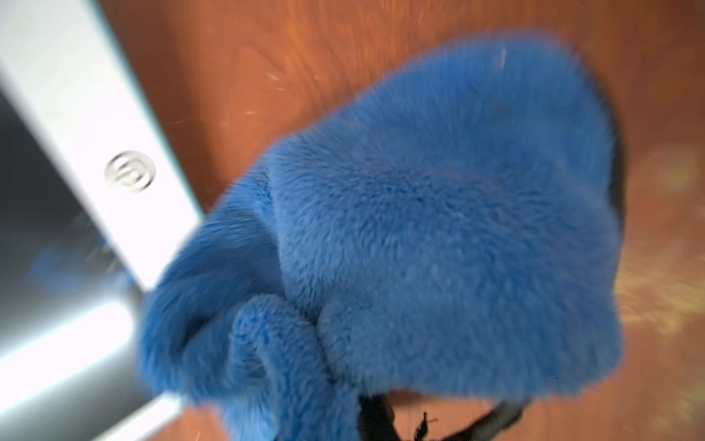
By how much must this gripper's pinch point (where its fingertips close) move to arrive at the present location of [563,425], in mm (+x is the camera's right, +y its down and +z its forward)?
(119, 54, 39)

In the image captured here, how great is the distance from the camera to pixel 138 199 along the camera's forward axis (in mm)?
88

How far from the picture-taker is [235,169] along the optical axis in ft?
0.35

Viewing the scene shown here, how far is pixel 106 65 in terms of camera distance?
81 millimetres

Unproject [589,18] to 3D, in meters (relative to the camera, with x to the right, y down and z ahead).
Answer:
(0.096, -0.073, 0.097)

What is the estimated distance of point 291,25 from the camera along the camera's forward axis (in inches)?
3.91

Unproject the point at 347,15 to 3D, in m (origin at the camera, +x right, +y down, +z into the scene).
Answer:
(0.001, -0.075, 0.098)

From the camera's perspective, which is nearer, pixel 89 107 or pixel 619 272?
pixel 89 107

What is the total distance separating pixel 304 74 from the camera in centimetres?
10.2

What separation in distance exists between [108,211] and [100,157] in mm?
17

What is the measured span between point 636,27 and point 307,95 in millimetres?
132

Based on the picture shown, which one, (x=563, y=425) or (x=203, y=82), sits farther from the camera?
(x=563, y=425)

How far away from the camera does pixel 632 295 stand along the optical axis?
0.12m

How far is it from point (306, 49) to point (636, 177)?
0.495 ft

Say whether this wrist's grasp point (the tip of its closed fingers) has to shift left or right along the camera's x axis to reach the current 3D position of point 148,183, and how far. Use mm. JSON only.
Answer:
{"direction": "left", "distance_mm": 72}

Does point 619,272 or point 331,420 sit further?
point 619,272

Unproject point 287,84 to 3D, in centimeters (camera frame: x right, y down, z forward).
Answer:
(-2.4, -5.2, 10.3)

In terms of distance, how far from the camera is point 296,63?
10.2 cm

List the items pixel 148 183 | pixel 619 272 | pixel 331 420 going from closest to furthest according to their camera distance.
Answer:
pixel 331 420 → pixel 148 183 → pixel 619 272

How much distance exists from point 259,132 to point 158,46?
0.159ft

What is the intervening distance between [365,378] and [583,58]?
0.14 m

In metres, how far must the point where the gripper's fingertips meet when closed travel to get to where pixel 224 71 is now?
0.12

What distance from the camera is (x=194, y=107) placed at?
10.3 cm

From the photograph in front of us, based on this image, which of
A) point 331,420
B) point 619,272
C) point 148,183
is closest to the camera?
point 331,420

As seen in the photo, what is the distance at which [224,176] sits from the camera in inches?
4.23

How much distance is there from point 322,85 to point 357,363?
0.320 feet

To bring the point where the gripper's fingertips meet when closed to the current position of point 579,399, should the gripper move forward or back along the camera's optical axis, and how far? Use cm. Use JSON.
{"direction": "forward", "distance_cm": 3.6}
